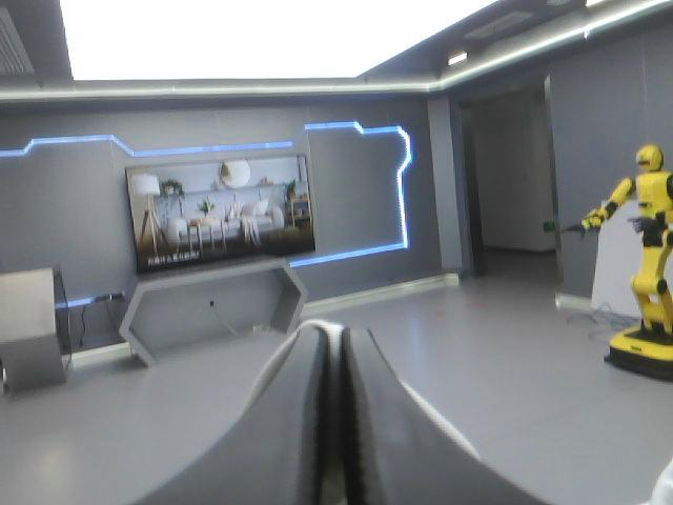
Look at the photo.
Prompt: Is the spot at (97,118) located more distant from the camera compared to the spot at (258,488)?
Response: yes

Prompt: Estimate the distance between the camera and the spot at (381,412). (in millimetres)
Response: 81 millimetres

Prompt: How far back from the lens is the spot at (236,126) (millimetres)?
Response: 5010 millimetres

Prompt: Could you estimate how far the spot at (387,456) is from the camera (millimetres)?
Response: 70 millimetres

Prompt: depth of the spot at (205,484)
(in millimetres)
Response: 63 millimetres

Prompt: How far into the scene is the spot at (267,452), counting from the camera (millimetres)?
Response: 71 millimetres

